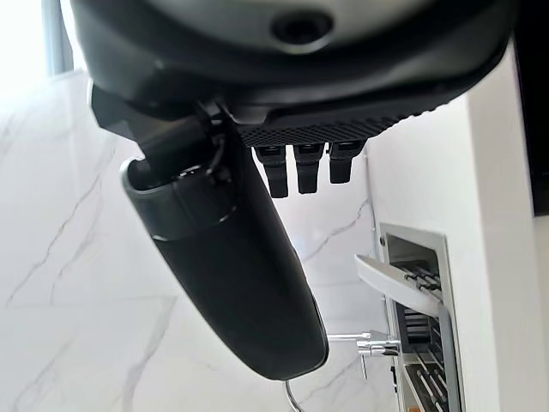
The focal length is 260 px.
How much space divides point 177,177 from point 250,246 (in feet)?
0.081

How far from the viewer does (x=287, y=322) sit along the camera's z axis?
0.254 feet

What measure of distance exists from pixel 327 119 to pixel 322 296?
764mm

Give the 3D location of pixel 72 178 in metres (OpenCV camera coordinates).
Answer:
(-0.706, -0.127, 0.902)

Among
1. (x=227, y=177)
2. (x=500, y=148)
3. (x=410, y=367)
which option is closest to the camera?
(x=227, y=177)

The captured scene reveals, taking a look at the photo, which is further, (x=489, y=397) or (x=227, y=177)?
(x=489, y=397)

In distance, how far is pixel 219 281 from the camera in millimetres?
68

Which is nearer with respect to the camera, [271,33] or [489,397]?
[271,33]

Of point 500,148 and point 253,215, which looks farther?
point 500,148

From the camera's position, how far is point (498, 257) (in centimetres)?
20.5

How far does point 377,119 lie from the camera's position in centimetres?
6.2

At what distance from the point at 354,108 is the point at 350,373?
0.869 meters

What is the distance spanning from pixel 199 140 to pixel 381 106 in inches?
1.58

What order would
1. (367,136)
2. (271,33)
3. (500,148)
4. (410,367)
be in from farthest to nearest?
1. (410,367)
2. (500,148)
3. (367,136)
4. (271,33)

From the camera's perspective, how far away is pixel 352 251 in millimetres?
742

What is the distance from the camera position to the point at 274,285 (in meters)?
0.073

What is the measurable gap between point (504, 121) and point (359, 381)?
77.6 centimetres

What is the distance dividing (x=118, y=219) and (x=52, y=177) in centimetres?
30.6

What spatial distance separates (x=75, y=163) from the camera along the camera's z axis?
90.0 cm

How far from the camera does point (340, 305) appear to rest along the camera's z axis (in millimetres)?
753

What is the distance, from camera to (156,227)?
63mm

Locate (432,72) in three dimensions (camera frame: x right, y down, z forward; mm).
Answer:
(29, -26, 47)

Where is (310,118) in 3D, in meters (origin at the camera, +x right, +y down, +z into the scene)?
(0.009, -0.022, 0.059)
